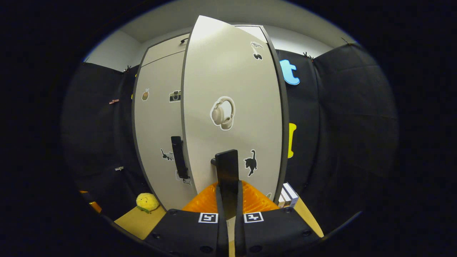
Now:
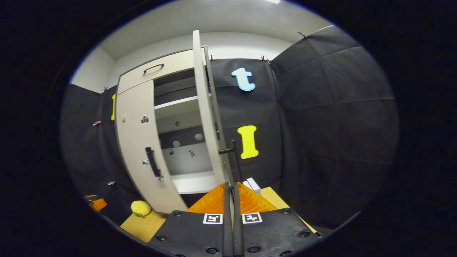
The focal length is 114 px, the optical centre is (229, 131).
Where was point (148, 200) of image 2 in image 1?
[157, 194]
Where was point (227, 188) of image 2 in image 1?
on the gripper
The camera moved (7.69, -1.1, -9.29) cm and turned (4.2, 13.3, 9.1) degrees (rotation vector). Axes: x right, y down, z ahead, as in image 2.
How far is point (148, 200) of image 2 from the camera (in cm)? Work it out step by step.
Same point in image 1: (157, 194)
Lens distortion: too large to triangulate
Depth ≈ 35.8 cm
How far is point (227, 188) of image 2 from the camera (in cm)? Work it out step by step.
Same point in image 1: it moves with the camera, so can't triangulate
Depth ≈ 11.4 cm
